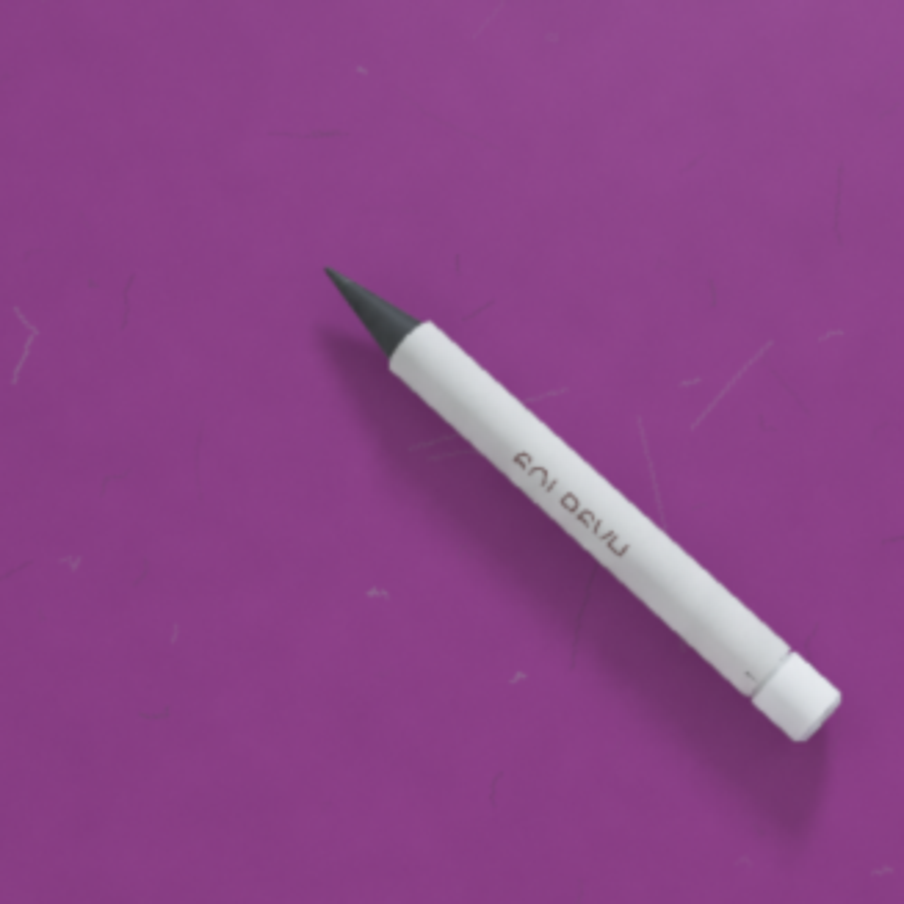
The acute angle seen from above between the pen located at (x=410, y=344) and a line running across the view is 45 degrees.
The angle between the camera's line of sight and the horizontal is 72 degrees.
